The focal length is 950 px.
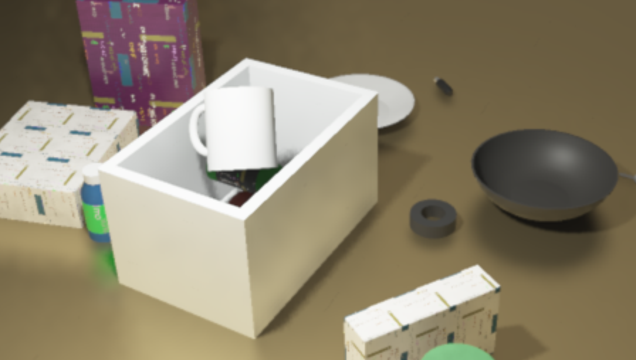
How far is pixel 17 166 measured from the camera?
127.1 cm

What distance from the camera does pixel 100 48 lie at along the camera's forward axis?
1397 millimetres

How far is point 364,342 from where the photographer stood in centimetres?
93.0

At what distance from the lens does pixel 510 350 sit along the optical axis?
1048mm

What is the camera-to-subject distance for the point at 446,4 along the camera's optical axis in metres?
1.795

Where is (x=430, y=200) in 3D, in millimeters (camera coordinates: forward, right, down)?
(1249, 148, 27)

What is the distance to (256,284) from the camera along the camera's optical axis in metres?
1.039

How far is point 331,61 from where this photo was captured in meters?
1.620

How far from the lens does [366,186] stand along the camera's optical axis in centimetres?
123.7

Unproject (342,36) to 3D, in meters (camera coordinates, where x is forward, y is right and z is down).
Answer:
(1.700, 0.045, -0.259)

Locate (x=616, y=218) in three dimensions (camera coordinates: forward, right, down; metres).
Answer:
(1.237, 0.387, 0.051)

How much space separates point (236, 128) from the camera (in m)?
1.072

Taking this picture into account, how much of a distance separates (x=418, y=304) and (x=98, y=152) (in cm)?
54.3

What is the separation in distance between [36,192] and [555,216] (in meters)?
0.668
